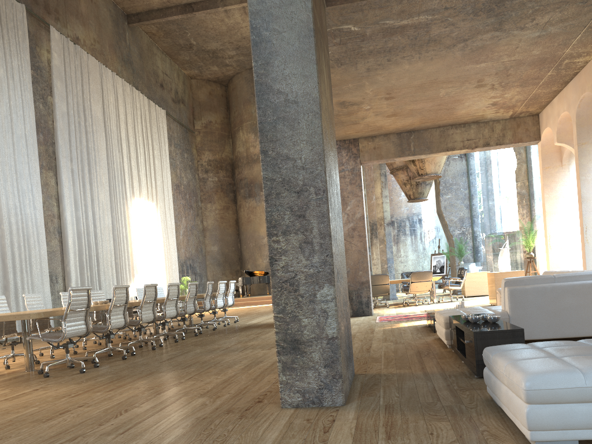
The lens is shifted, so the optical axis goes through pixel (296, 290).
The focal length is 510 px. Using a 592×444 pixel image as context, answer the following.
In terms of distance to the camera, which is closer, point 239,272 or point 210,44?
point 210,44

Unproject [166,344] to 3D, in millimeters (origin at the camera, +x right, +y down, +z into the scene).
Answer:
(-2172, 901, 8541)

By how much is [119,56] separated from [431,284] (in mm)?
14140

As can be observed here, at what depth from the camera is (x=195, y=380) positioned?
4.88 metres

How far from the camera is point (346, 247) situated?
11071 mm

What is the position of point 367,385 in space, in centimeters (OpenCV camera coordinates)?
(57, 75, 404)

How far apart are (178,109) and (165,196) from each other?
5282 mm

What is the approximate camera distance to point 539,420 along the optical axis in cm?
232

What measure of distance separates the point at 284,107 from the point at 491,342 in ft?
7.62

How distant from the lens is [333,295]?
11.3 feet

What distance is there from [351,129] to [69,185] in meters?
8.85

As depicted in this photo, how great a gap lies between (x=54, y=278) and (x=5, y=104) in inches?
178

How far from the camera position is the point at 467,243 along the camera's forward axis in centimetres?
1679

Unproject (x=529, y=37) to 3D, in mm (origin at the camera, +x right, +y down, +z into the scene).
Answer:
(3113, -3366, 6764)

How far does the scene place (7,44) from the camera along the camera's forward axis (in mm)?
12623

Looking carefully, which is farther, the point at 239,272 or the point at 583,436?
the point at 239,272

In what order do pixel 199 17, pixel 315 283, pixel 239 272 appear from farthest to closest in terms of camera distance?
pixel 239 272 → pixel 199 17 → pixel 315 283

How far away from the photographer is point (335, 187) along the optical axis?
402cm

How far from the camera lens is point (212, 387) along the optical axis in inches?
176

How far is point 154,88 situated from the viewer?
2133 cm

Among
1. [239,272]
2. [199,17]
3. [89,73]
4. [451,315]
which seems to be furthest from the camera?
[239,272]

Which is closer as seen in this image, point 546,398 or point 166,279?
point 546,398

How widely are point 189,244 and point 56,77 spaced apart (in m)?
10.4
